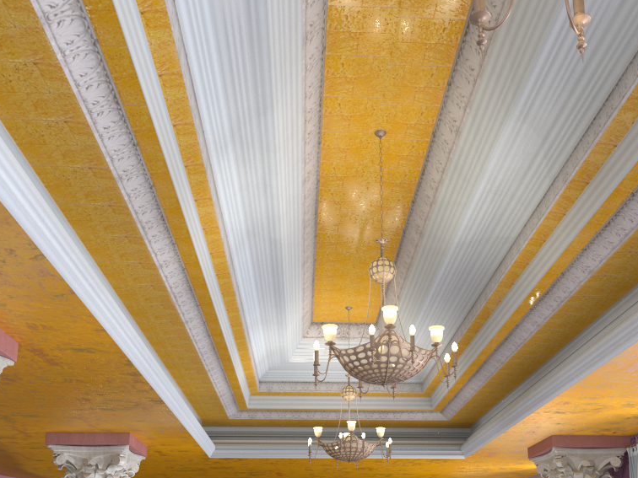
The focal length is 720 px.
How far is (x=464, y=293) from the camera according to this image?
301 inches

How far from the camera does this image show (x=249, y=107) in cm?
501

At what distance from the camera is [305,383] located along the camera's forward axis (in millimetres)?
10580

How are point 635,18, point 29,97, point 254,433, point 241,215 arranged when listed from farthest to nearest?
point 254,433, point 241,215, point 635,18, point 29,97

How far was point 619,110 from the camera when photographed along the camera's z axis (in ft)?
14.5

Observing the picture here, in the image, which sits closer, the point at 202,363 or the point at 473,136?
the point at 473,136

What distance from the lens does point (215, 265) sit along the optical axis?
6352 mm

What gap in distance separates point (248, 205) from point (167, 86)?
197 centimetres

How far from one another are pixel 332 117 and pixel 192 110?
1686 millimetres

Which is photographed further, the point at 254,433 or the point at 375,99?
the point at 254,433

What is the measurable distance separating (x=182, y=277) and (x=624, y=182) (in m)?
3.38

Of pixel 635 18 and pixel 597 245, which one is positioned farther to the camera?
pixel 597 245

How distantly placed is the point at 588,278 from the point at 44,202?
4068 millimetres

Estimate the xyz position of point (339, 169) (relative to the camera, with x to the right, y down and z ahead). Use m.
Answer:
(0.18, -0.58, 6.61)

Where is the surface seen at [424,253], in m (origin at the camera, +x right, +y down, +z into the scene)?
(1.07, 0.15, 7.43)

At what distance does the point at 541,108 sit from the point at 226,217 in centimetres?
252

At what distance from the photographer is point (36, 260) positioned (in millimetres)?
4219

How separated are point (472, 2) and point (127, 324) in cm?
324

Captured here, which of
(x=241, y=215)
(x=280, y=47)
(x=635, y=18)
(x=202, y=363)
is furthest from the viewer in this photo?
(x=202, y=363)

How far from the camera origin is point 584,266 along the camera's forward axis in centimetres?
571

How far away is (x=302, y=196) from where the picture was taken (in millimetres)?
6618

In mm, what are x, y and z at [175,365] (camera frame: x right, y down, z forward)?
(-1620, 1409, 8119)

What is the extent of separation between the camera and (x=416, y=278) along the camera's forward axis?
26.1 ft
